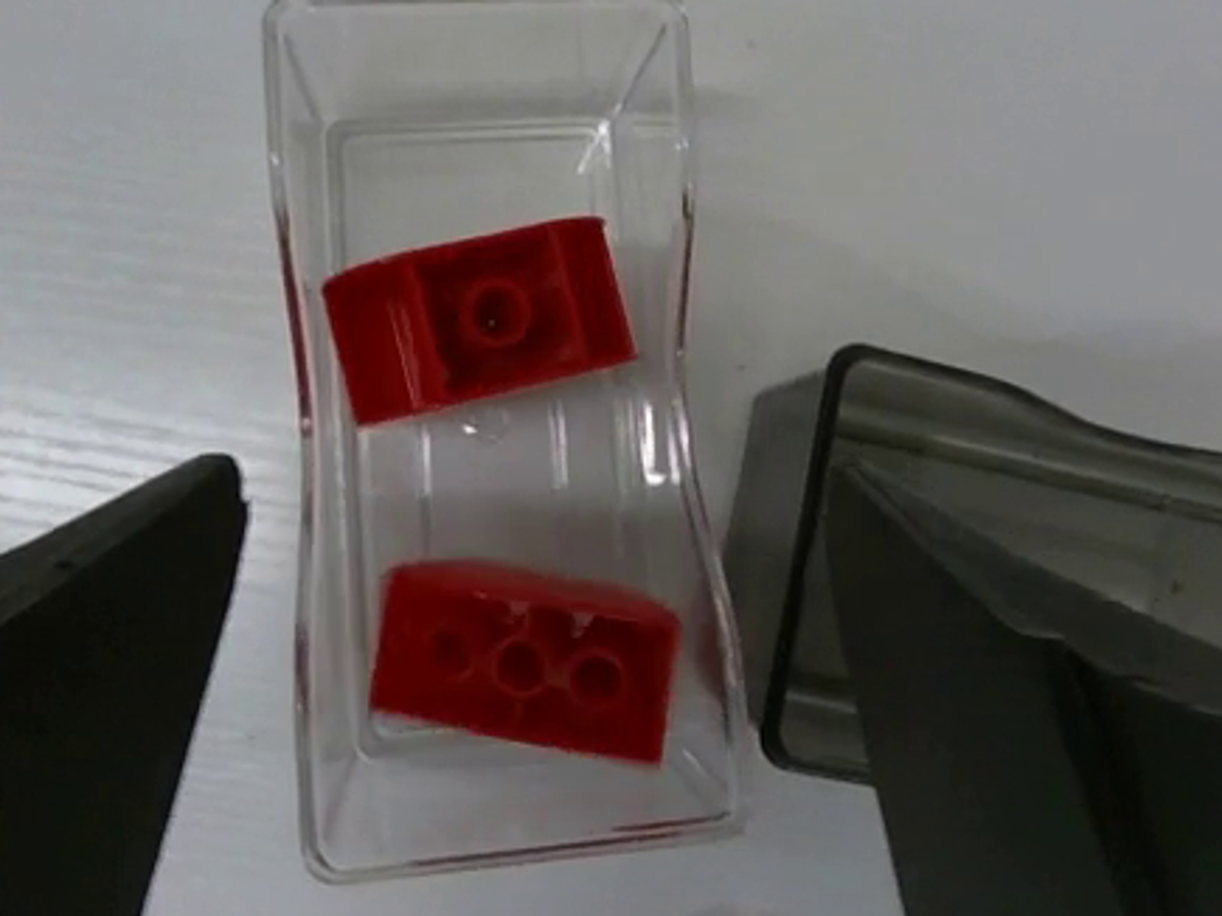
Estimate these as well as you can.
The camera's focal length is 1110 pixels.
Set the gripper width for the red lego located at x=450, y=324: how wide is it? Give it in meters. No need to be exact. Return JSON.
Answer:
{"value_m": 0.03}
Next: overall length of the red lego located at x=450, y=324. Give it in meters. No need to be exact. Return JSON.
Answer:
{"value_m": 0.06}
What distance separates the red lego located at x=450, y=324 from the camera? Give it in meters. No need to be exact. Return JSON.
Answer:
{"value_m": 0.22}
